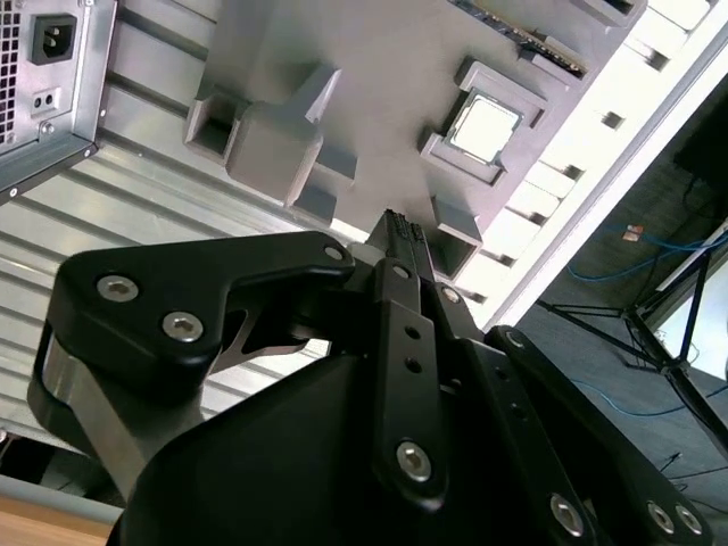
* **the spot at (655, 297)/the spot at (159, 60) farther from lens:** The spot at (655, 297).
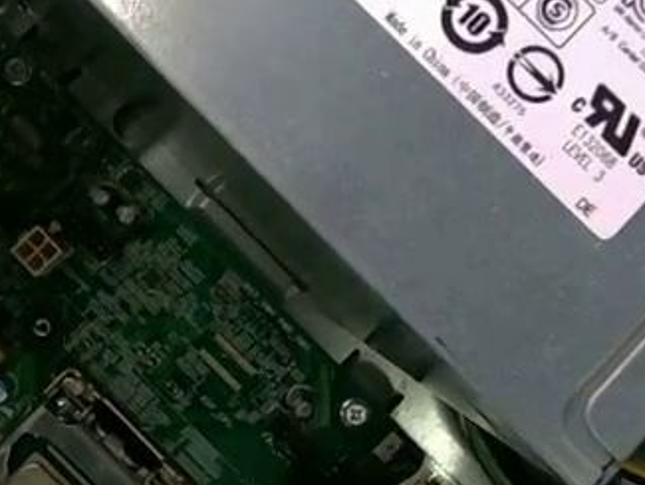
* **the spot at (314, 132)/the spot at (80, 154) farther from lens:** The spot at (80, 154).
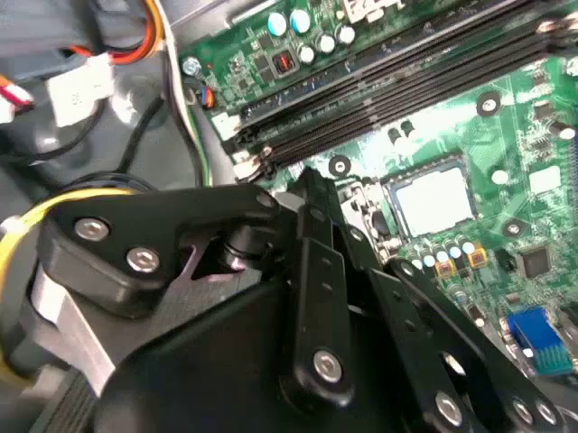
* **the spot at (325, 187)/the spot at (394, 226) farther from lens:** The spot at (394, 226).
